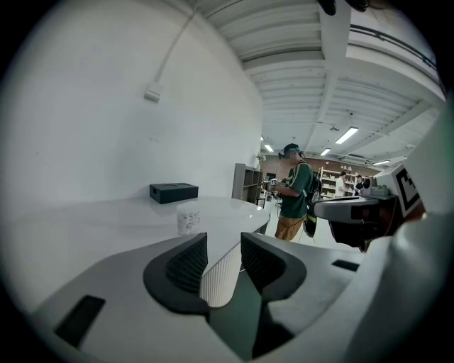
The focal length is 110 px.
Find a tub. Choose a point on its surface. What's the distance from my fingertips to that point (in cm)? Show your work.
Where the fingertips would meet: pixel (233, 230), depth: about 11.0 cm
Tub: pixel (188, 219), depth: about 26.3 cm
Forward = object depth - fingertip depth = 26.3 - 11.0 = 15.3 cm
Right of the fingertips: about -10.7 cm
Down from the fingertips: about 4.8 cm
Straight-line distance = sqrt(forward^2 + right^2 + down^2) = sqrt(15.3^2 + (-10.7)^2 + 4.8^2) = 19.3 cm
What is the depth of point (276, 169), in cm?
423.7
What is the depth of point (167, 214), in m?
0.371
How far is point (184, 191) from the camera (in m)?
0.558
